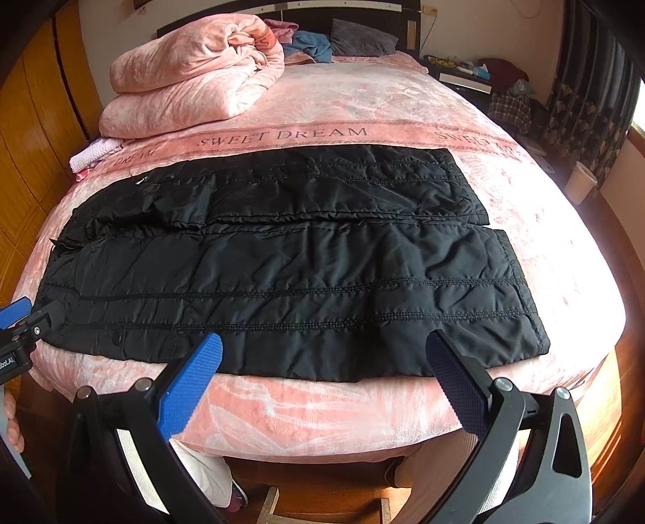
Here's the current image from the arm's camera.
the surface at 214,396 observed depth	8 in.
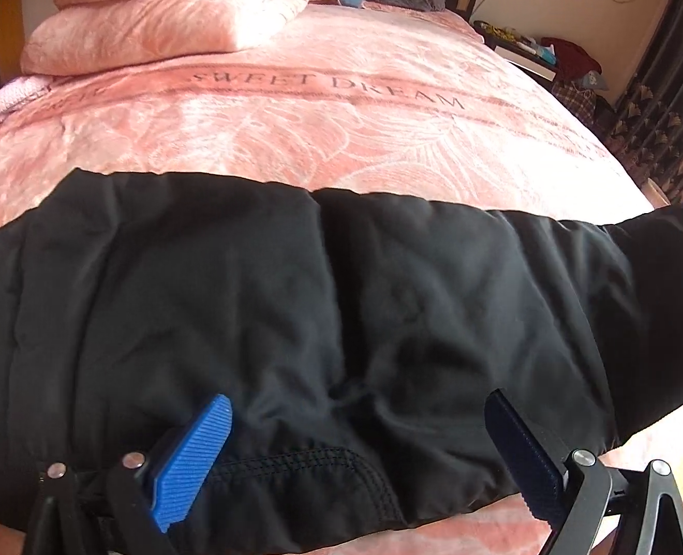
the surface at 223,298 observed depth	5 in.
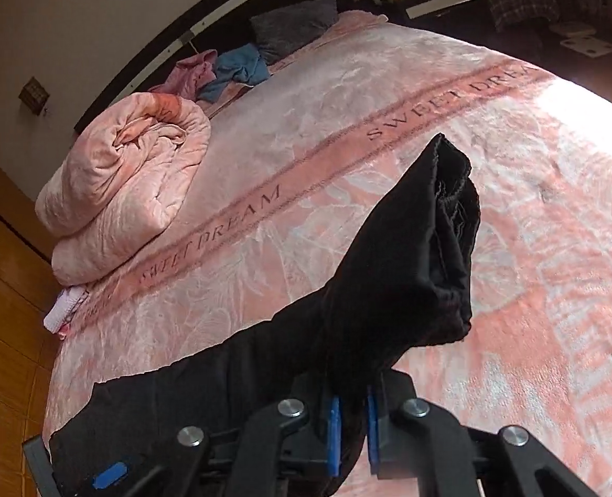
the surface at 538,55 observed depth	45 in.
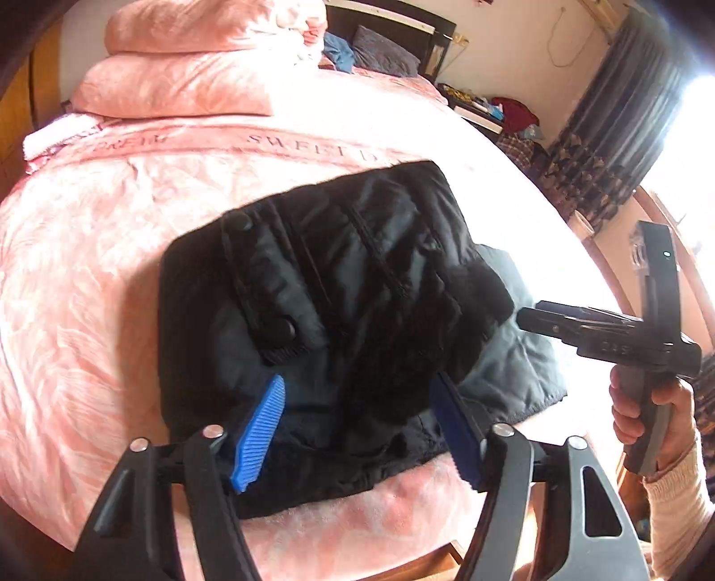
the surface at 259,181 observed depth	13 in.
